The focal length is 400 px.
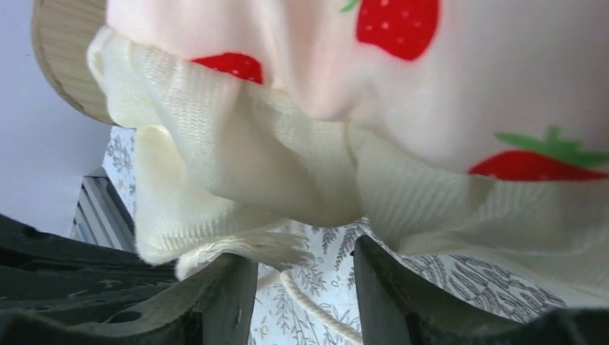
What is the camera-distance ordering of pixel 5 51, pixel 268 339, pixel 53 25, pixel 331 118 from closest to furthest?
pixel 331 118 < pixel 53 25 < pixel 268 339 < pixel 5 51

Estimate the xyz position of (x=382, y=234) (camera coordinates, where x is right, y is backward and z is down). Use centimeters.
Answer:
(1.4, -7.4, 1.2)

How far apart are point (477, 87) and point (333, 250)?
0.628ft

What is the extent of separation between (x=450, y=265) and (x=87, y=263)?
15.1 centimetres

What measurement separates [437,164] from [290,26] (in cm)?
3.1

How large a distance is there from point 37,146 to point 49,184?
5.9 cm

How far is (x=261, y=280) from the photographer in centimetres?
27.0

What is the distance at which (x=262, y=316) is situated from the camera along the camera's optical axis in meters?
0.27

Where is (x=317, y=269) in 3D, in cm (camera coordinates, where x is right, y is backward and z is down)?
(0.8, -23.4, 5.8)

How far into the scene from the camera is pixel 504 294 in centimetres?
16.0

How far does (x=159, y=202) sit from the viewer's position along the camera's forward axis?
0.10 m

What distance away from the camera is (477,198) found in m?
0.06

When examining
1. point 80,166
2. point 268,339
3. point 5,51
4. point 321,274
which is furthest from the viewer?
point 80,166

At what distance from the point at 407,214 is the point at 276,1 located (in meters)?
0.04

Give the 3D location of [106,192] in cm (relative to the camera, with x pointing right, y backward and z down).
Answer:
(-26.4, -52.9, 2.7)

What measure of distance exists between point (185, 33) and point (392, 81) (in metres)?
0.04

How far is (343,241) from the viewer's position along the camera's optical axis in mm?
223

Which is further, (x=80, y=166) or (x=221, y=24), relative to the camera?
(x=80, y=166)

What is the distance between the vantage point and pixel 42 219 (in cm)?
55.2

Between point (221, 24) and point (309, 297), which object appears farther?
point (309, 297)

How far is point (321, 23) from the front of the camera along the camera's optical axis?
63mm

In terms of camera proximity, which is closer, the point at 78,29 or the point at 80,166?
the point at 78,29

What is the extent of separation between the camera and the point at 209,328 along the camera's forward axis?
0.253 ft
